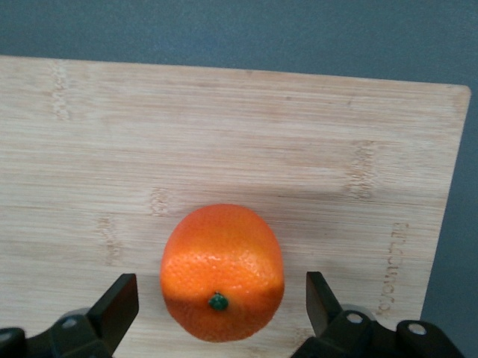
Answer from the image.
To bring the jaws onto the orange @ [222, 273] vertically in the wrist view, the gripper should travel 2.3 cm up.
